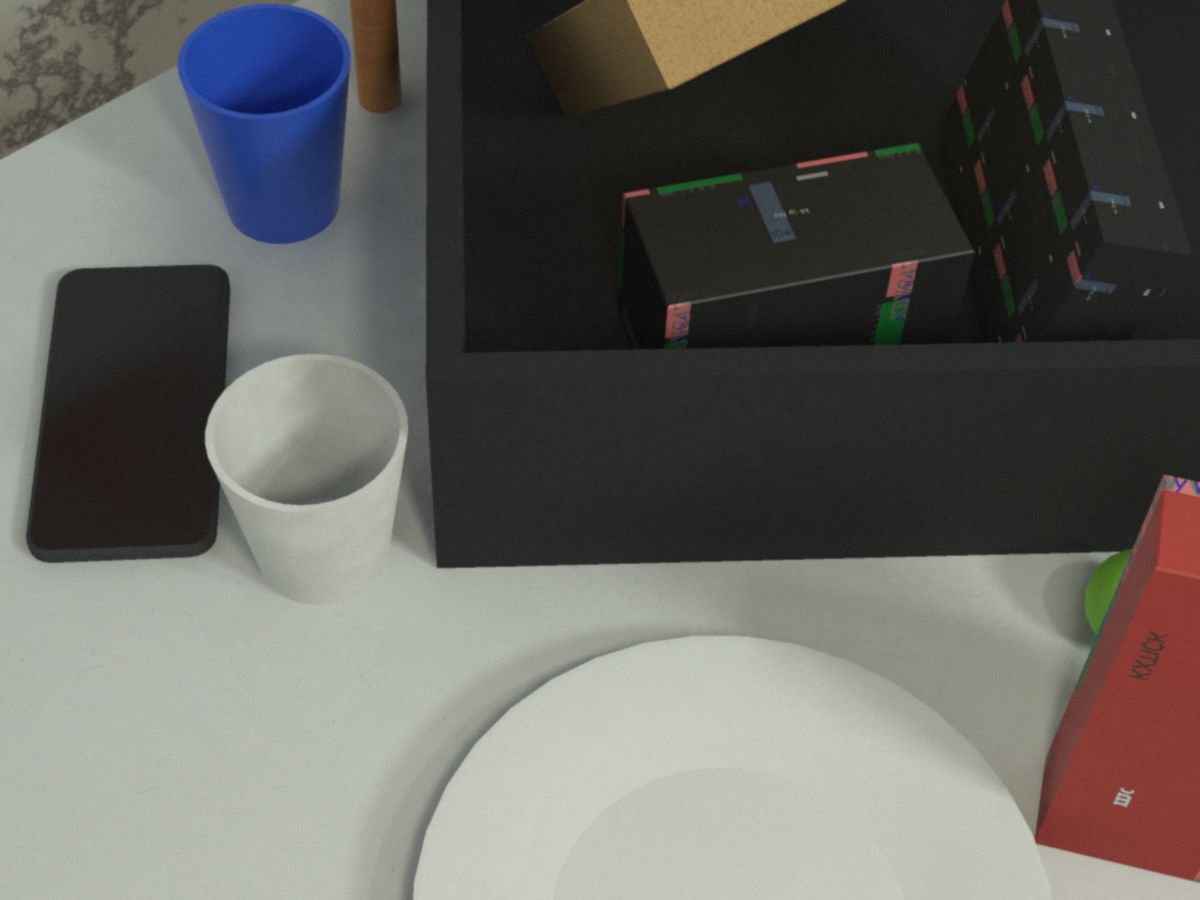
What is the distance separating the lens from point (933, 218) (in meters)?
0.84

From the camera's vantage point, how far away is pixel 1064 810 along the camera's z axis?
0.73m

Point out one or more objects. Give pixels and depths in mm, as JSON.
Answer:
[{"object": "box", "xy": [795, 257], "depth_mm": 827}, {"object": "cup", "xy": [312, 458], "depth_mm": 820}]

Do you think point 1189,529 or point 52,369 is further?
point 52,369

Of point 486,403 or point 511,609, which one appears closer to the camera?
point 486,403

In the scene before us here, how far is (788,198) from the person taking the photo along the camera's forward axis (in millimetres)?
848

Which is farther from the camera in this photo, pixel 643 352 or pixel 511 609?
pixel 511 609

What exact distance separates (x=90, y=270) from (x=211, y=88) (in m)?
0.10

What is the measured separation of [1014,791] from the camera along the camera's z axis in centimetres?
76.7

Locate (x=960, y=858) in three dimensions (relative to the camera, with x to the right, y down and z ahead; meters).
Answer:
(0.132, 0.149, 0.735)

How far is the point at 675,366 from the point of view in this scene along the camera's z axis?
0.73 meters

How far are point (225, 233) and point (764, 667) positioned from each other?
13.29 inches

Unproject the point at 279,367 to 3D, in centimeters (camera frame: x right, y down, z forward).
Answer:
(-12.4, -3.2, 78.2)

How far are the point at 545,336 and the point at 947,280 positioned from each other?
0.18 meters

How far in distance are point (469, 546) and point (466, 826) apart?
125 mm

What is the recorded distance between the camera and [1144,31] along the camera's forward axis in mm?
1034

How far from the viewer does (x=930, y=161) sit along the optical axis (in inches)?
38.22

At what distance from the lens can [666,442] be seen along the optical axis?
2.501ft
